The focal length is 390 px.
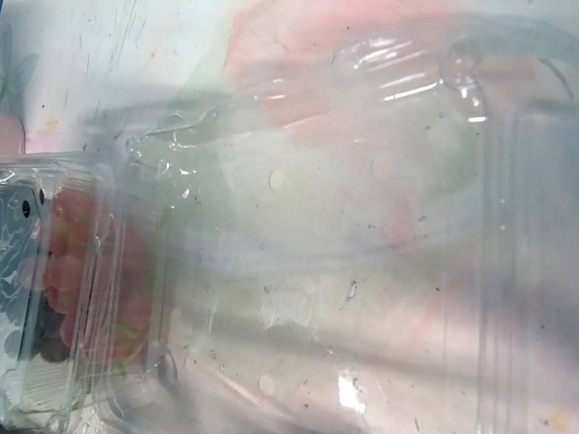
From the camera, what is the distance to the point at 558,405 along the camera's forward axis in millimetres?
122

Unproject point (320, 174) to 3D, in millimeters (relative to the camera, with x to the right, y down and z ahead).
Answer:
(15, -18, 189)

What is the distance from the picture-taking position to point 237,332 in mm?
200

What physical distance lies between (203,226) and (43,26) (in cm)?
30.3

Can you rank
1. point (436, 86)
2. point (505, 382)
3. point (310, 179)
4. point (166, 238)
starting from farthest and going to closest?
point (166, 238) → point (310, 179) → point (436, 86) → point (505, 382)

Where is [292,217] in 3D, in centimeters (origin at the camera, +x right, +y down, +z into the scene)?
(0.2, 0.1, 19.4)

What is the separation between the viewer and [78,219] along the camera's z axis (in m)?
0.206

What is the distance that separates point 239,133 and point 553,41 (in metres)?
0.147

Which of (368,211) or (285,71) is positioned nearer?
(368,211)

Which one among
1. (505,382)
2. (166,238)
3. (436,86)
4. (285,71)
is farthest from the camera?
(166,238)

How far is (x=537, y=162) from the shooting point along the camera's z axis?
5.51 inches

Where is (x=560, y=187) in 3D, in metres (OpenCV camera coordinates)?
(0.094, -0.009, 0.135)

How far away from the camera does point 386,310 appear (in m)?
0.159

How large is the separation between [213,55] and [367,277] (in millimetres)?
162

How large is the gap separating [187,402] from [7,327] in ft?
0.330

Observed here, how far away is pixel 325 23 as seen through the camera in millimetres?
204

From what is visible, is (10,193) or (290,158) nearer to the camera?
(290,158)

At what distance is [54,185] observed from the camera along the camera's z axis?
20.7 centimetres

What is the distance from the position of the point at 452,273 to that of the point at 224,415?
13.2cm

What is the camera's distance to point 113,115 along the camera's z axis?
0.301 meters

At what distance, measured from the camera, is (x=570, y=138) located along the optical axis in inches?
5.36

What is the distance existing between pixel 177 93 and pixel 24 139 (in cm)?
21.4

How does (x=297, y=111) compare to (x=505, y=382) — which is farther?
(x=297, y=111)
